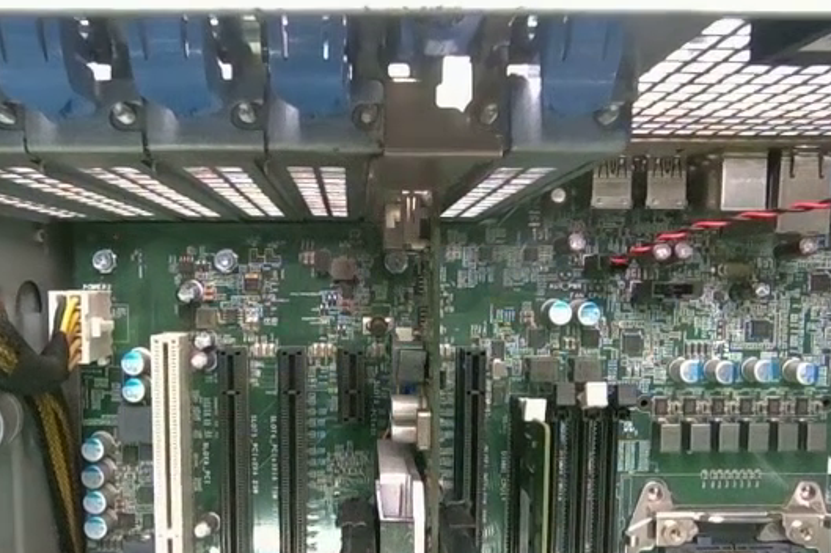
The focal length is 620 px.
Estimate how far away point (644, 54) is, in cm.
9.7
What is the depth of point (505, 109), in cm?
10.5
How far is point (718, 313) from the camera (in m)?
0.216
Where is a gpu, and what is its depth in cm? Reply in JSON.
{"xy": [398, 550], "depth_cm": 13.4}
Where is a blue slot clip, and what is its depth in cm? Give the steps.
Position in the image: (308, 71)
Edge pixels: (270, 68), (347, 66)
Apparent size = √((347 − 270)² + (68 − 66)²) = 77 px
Physical size ≈ 1.1 cm
Depth = focal length × physical size ÷ apparent size = 620 × 1.1 ÷ 77 = 8.9 cm
